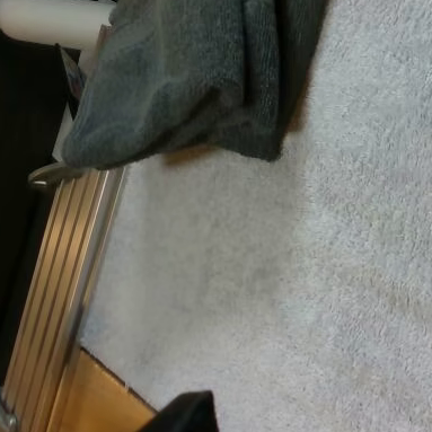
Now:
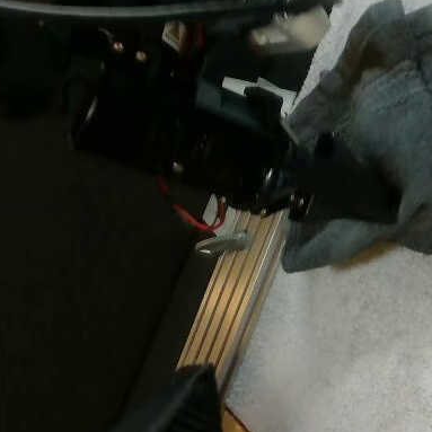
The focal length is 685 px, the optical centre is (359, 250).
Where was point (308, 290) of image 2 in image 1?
[155, 213]
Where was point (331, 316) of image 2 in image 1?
[181, 238]
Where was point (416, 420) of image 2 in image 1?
[274, 332]
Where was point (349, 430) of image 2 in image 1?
[208, 352]
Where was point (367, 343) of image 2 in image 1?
[220, 262]
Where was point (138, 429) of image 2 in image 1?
on the gripper
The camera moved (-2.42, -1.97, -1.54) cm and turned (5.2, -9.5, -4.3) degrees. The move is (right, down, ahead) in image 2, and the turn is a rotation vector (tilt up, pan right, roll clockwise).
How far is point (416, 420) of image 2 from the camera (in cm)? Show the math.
Match in image 1: (274, 332)
Lens distortion: small
Corrected for the turn = (274, 332) rotated by (-5.2, 9.5, 4.3) degrees = (379, 393)
Shift in x = 379 - 416 = -37 px
Pixels from centre = 379 - 359 = 20 px
Depth = (focal length * move right - pixels from centre * move ahead) / shift = (685 * (-2.42) - 20 * (-1.54)) / (-37) = (-1657.7 - (-30.8)) / (-37) = -1626.9 / (-37) = 44.0 cm
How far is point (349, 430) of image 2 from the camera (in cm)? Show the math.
Match in image 1: (208, 352)
Lens distortion: small
Corrected for the turn = (208, 352) rotated by (-5.2, 9.5, 4.3) degrees = (313, 406)
Shift in x = 313 - 349 = -36 px
Pixels from centre = 313 - 359 = -46 px
Depth = (focal length * move right - pixels from centre * move ahead) / shift = (685 * (-2.42) - (-46) * (-1.54)) / (-36) = (-1657.7 - 70.84) / (-36) = -1728.54 / (-36) = 48.0 cm
